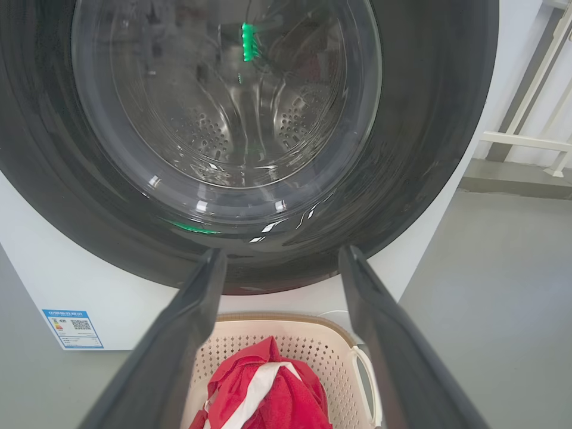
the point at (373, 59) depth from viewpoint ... 313 mm
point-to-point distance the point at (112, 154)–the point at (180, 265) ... 160 mm
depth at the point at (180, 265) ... 385 mm
